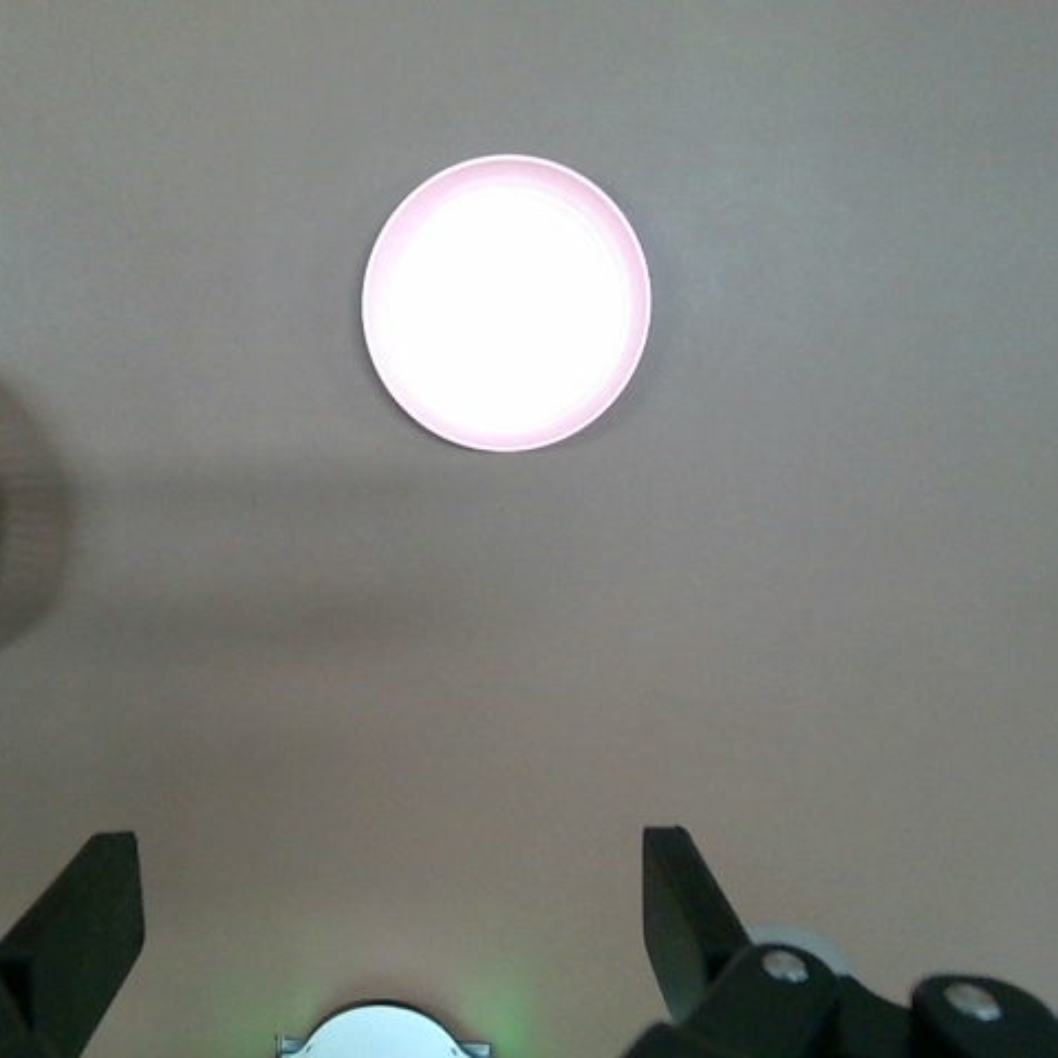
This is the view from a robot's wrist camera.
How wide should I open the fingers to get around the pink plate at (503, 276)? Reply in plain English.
0.197 meters

